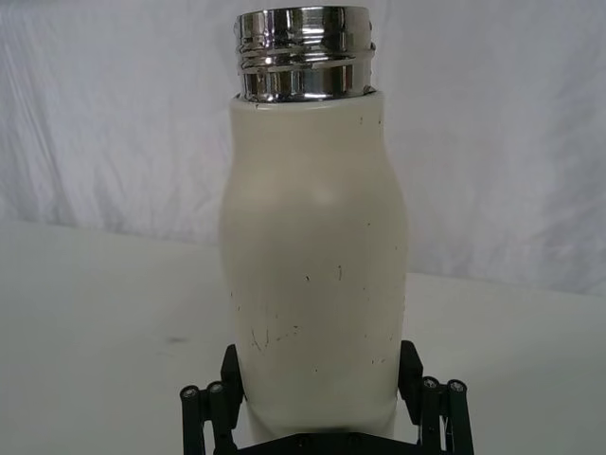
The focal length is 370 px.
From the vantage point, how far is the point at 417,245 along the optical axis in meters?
0.444

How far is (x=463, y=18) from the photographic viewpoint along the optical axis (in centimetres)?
34.0

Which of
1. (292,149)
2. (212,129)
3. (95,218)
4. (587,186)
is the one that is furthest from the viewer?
(95,218)

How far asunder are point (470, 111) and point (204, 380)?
346 millimetres

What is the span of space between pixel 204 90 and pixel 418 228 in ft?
1.016

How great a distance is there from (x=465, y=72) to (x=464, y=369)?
0.890ft

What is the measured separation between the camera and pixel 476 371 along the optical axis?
277mm

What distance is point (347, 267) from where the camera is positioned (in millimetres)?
110

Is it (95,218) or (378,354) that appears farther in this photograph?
(95,218)

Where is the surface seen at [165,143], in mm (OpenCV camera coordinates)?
(-196, -125, 517)

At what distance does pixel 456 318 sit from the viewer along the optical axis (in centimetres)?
33.5

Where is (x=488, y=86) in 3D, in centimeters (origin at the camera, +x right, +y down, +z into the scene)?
(17.5, -14.1, 35.6)

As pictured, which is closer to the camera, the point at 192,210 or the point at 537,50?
the point at 537,50

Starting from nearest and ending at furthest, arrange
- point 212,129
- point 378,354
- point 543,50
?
point 378,354
point 543,50
point 212,129

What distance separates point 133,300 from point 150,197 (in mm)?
234

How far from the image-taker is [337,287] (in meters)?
0.112

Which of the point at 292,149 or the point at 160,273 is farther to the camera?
the point at 160,273

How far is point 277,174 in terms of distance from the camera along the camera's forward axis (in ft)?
0.337

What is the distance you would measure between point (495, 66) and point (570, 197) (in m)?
0.152

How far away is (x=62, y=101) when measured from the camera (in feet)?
1.795

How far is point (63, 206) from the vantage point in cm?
63.7

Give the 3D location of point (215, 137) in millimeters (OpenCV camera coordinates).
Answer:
(-118, -124, 485)

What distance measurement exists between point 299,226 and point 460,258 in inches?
14.89
